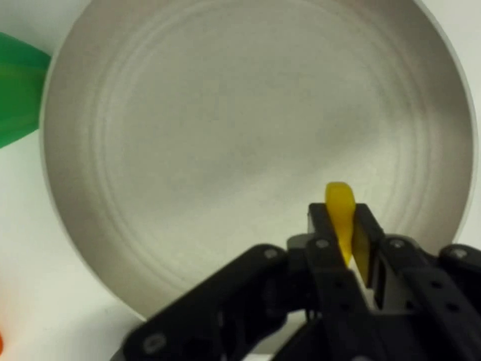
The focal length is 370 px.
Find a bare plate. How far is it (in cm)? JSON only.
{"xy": [228, 103], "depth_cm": 23.1}
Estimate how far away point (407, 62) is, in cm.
21.0
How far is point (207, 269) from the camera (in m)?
0.266
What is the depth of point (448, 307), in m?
0.090
